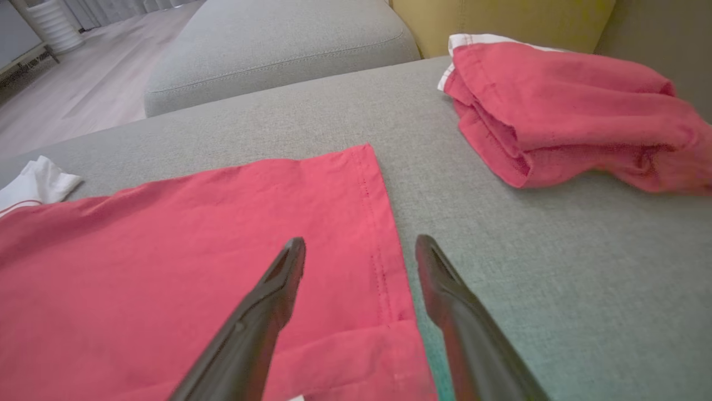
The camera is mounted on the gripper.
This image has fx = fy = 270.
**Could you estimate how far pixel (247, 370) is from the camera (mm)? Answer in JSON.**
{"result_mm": 61}

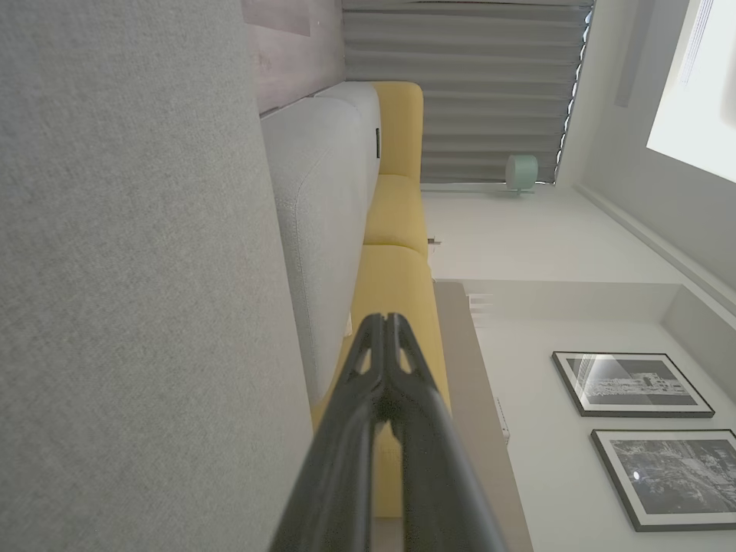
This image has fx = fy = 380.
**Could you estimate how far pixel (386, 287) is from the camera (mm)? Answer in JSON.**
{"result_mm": 1485}

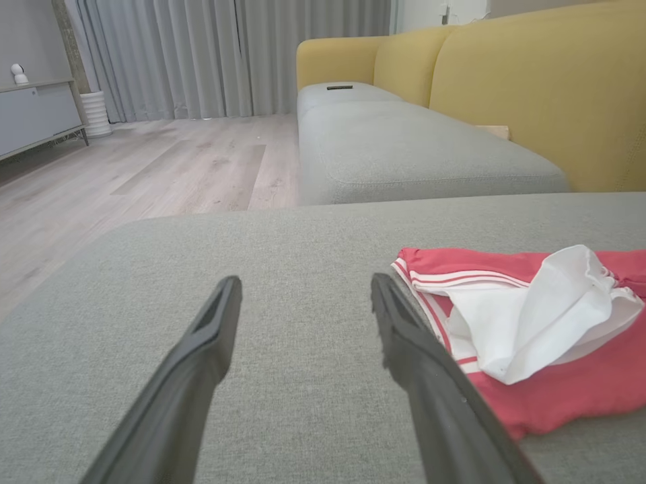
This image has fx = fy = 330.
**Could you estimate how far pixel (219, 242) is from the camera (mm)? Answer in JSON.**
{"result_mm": 391}

